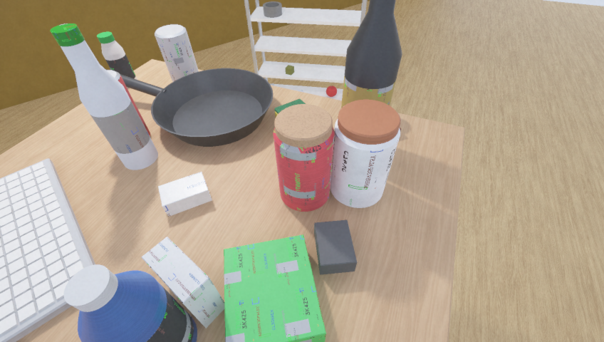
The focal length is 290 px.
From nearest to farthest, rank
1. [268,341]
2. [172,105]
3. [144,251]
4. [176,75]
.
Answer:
[268,341]
[144,251]
[172,105]
[176,75]

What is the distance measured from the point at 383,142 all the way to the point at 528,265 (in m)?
1.421

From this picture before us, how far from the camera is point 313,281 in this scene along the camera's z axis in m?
0.341

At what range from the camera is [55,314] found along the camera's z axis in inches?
13.83

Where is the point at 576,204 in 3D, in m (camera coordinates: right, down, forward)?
(1.451, 0.179, 1.543)

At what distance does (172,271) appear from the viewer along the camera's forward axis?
300 mm

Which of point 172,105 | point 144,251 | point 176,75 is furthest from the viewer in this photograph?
point 176,75

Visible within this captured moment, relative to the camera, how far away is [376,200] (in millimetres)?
447

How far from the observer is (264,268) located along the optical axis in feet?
1.157

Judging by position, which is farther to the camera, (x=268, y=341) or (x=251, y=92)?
(x=251, y=92)

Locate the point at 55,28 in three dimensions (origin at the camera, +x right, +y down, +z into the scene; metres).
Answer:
(-0.311, -0.180, 0.369)

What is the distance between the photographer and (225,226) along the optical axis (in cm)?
43.6

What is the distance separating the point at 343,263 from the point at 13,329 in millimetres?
387

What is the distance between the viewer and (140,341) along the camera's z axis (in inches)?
9.46

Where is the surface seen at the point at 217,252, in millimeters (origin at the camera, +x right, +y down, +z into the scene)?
(-118, 114, 407)

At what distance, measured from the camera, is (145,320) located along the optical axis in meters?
0.238

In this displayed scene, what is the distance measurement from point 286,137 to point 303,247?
141 millimetres

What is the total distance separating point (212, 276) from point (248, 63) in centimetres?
255.1

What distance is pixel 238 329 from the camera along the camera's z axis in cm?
30.8

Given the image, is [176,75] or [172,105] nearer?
[172,105]

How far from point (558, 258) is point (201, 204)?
1638mm

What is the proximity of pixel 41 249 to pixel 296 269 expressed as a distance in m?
0.354
